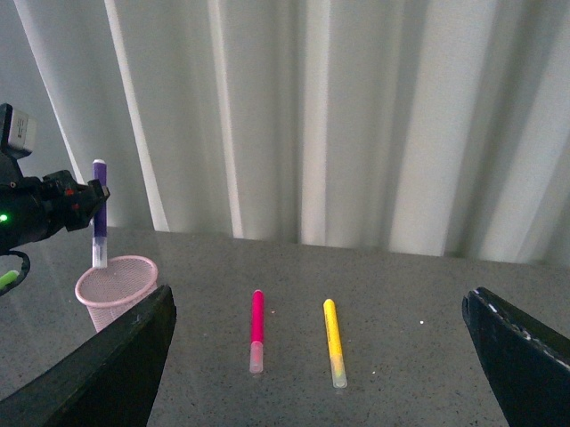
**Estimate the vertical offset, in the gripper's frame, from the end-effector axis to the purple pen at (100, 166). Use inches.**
Down: 3.2 in.

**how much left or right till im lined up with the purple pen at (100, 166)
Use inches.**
Left: 8.7 in.

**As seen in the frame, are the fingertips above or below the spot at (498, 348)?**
Above.

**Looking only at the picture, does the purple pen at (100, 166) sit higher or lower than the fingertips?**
Higher.

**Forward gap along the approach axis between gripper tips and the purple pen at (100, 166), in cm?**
30.1 cm.

